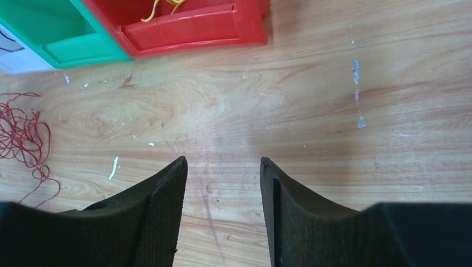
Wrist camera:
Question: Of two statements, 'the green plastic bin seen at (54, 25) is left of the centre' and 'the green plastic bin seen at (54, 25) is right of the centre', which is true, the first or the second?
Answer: the first

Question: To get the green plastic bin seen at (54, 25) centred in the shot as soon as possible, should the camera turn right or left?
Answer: left

